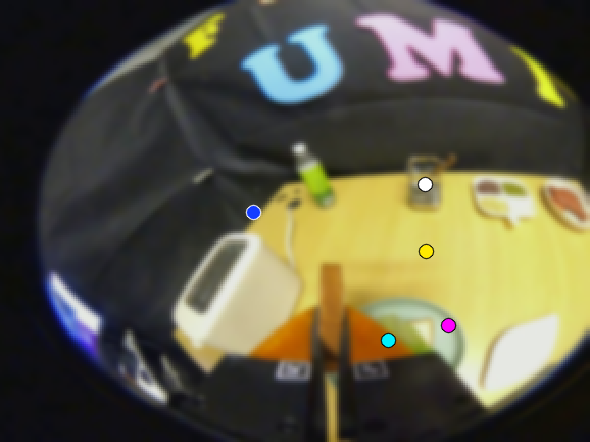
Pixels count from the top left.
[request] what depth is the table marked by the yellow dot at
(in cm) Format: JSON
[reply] {"estimate_cm": 30.8}
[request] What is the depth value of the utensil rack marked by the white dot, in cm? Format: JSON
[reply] {"estimate_cm": 37.4}
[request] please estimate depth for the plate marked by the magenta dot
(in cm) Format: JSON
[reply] {"estimate_cm": 17.7}
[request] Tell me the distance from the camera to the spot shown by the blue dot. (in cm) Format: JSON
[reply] {"estimate_cm": 102.0}
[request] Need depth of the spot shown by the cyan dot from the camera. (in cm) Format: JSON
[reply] {"estimate_cm": 7.9}
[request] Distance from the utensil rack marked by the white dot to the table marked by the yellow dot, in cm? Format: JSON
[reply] {"estimate_cm": 18.1}
